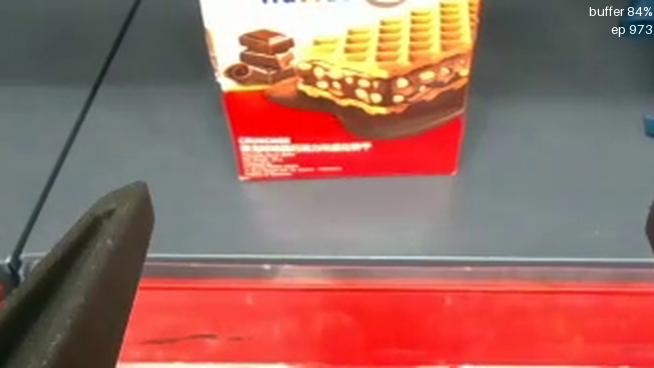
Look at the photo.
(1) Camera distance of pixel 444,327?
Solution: About 246 millimeters.
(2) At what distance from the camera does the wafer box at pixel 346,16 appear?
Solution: About 227 millimeters.
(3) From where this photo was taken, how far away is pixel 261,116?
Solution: About 256 millimeters.
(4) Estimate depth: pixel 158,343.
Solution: About 256 millimeters.
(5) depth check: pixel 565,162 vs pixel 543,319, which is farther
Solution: Pixel 565,162.
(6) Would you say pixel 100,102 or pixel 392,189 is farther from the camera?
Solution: Pixel 100,102.
